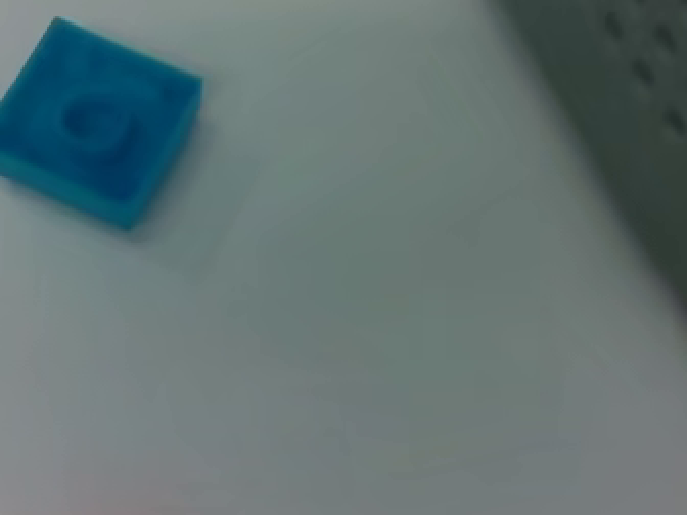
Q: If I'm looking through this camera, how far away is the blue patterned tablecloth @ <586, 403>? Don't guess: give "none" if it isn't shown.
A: none
